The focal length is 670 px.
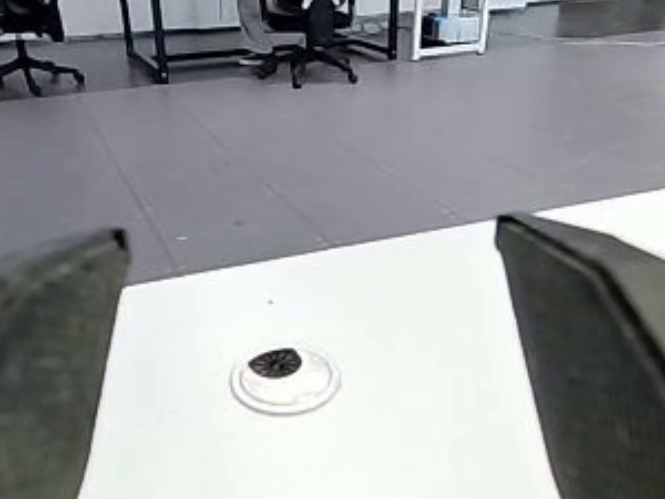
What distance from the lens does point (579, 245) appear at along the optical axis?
79 mm

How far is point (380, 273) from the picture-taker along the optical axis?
48.3 centimetres

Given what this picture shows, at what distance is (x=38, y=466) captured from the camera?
0.07 m

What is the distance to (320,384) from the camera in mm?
376

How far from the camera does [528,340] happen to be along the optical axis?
0.09m

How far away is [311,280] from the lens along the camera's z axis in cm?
47.0

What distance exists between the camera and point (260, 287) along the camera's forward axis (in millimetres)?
457

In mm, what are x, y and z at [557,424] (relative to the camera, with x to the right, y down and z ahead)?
(26, 21, 84)

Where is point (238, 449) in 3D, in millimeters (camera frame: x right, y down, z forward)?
(-47, 98, 331)

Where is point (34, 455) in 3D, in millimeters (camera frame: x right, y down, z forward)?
(-31, 22, 69)

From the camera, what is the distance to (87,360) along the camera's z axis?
0.08 metres

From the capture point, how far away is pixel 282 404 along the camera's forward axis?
359mm
